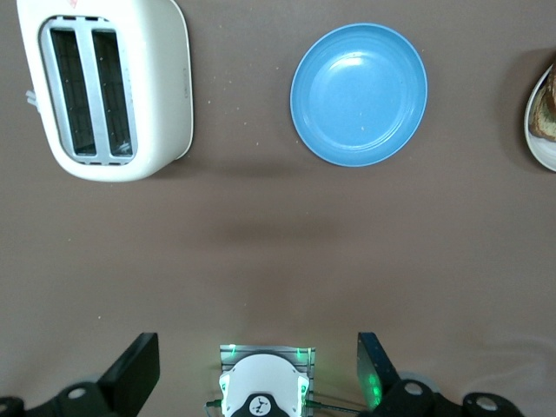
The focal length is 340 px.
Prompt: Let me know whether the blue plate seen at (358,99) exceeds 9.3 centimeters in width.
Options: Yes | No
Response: Yes

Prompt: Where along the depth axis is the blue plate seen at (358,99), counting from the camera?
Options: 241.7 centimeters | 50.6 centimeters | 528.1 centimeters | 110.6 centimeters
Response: 50.6 centimeters

